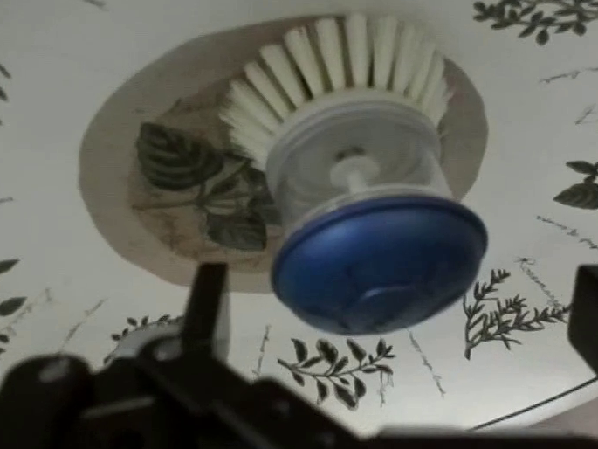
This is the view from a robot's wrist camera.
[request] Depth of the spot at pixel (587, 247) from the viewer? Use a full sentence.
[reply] The distance from the camera to the spot at pixel (587, 247) is 27.9 cm.
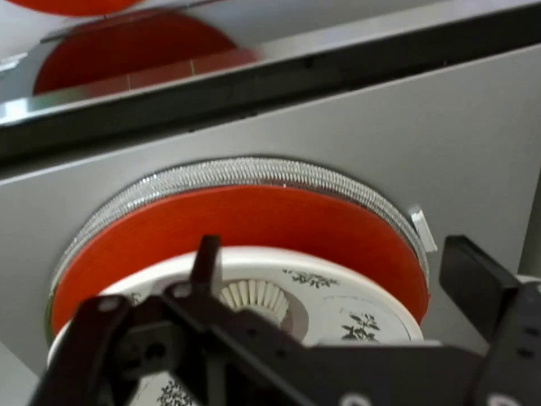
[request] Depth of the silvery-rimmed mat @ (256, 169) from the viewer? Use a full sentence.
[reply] The distance from the camera to the silvery-rimmed mat @ (256, 169) is 32.3 cm.
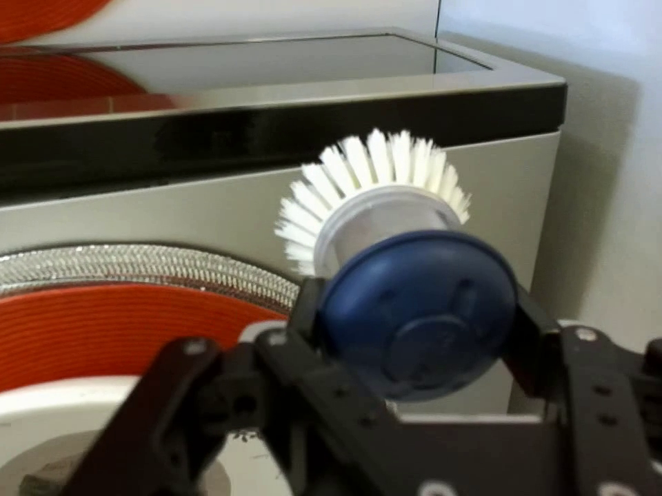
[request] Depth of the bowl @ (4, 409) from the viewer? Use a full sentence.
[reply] The distance from the camera to the bowl @ (4, 409) is 20.0 cm.
